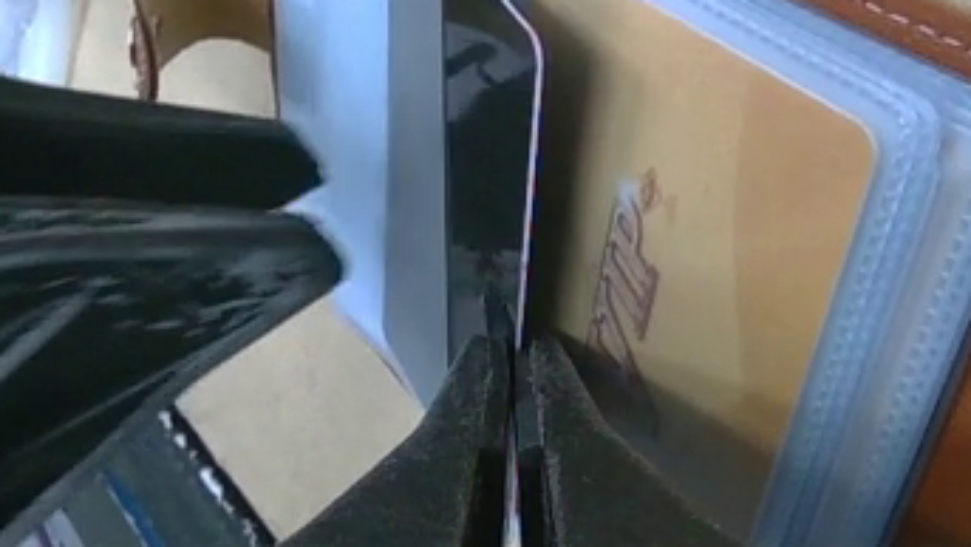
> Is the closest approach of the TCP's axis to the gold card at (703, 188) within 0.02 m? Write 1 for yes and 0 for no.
0
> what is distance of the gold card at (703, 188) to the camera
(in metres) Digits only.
0.125
